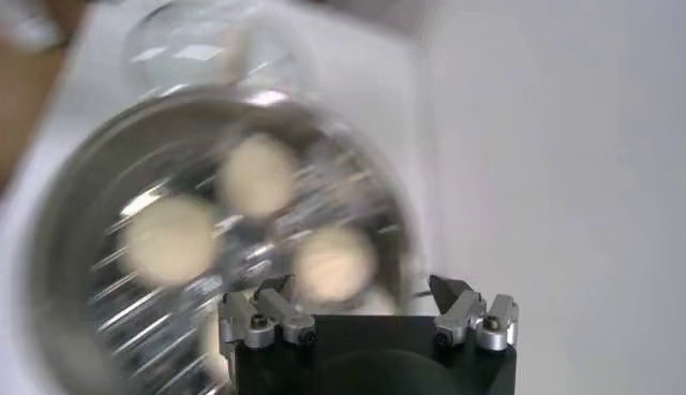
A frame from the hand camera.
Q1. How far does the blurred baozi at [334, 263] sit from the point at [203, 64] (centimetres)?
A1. 42.8

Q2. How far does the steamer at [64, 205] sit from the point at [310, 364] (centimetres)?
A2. 23.8

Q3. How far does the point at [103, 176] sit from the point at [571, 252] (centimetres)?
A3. 47.6

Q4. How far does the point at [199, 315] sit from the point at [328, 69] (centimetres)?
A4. 50.4

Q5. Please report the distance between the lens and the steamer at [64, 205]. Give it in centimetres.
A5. 25.6

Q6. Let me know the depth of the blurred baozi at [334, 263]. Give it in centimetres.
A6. 32.7

